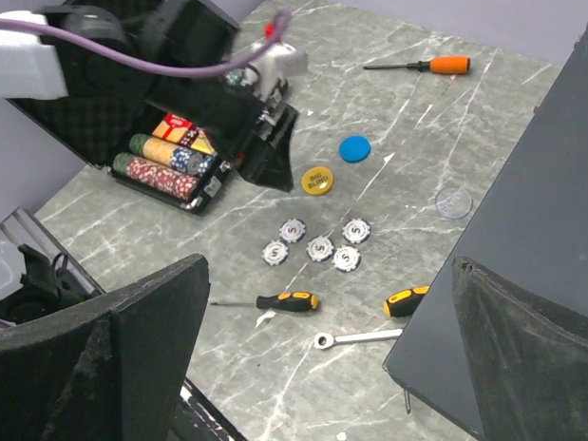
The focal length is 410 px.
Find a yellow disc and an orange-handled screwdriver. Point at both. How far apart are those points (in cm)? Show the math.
Yellow disc: pixel (317, 179), depth ≈ 64.5 cm
Orange-handled screwdriver: pixel (446, 65), depth ≈ 68.7 cm
Gap in the image plane ≈ 28.8 cm
Depth gap = 68.7 − 64.5 = 4.2 cm
Distance = √(gap in the image plane² + depth gap²) = √(28.8² + 4.2²) = 29.1 cm
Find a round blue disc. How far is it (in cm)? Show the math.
Location: (354, 148)
Opposite edges: (339, 149), (369, 149)
Apparent span = 369 − 339 = 30 px
Actual span ≈ 4.9 cm
Depth = focal length × actual span / apparent span = 410 × 4.9 / 30 = 67.0 cm
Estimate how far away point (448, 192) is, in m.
0.589
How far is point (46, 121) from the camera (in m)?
0.619
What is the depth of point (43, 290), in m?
0.504
